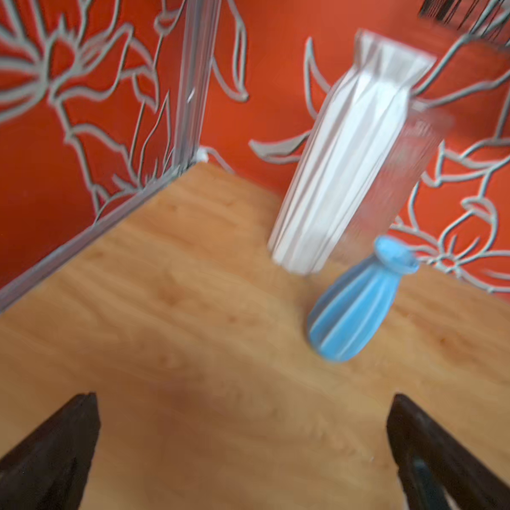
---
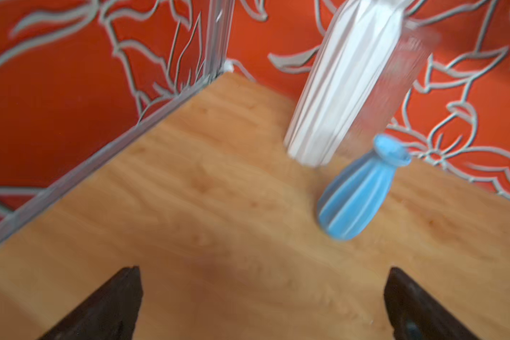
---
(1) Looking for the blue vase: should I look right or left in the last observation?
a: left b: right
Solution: b
